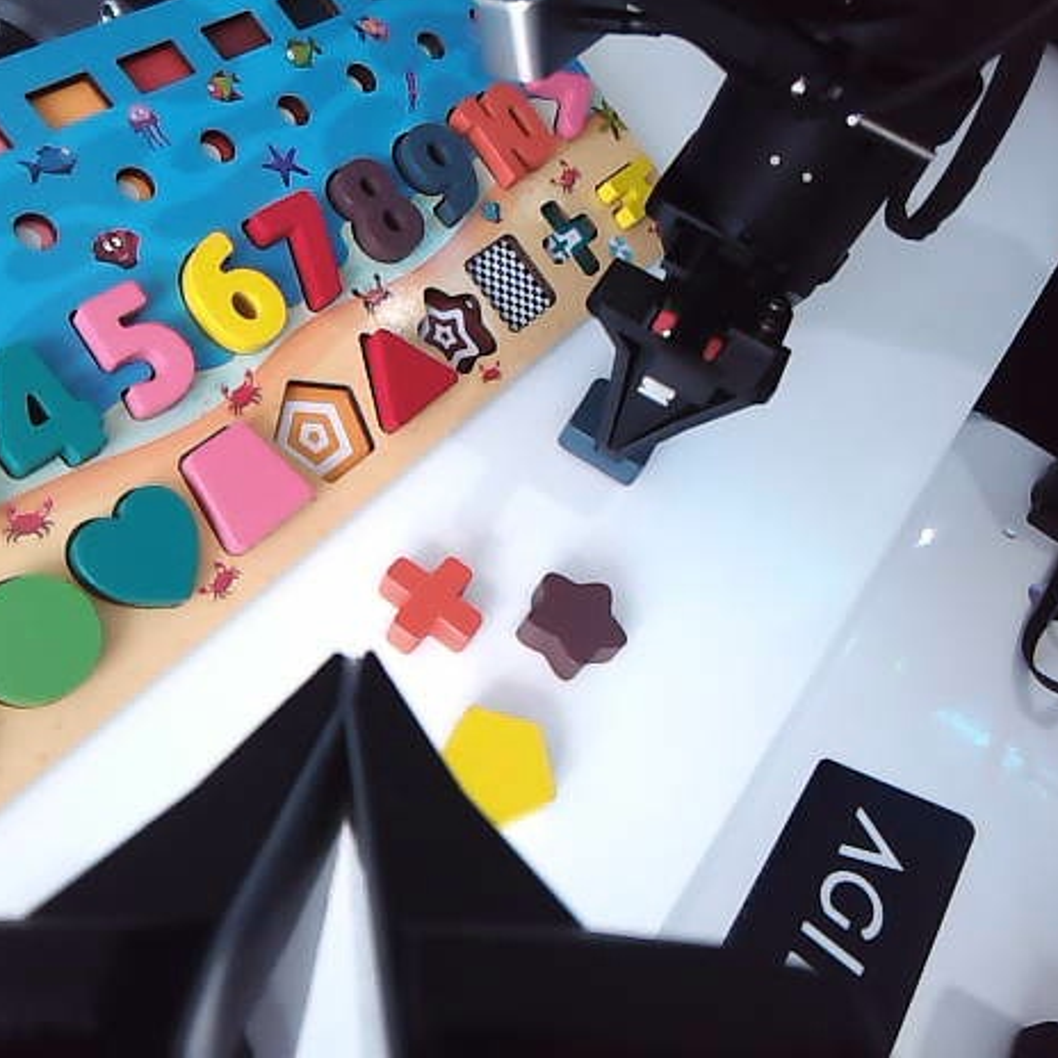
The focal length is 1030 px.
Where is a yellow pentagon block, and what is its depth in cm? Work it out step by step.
Pixel: (500, 764)
Endpoints: (469, 707), (537, 809)
Apparent span = √((537 - 469)² + (809 - 707)²) = 123 px
Physical span ≈ 4.0 cm
Distance from the camera = focal length · physical span / apparent span = 1030 · 4.0 / 123 = 33.5 cm
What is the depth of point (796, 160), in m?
0.267
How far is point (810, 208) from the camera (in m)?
0.274
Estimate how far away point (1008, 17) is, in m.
0.230
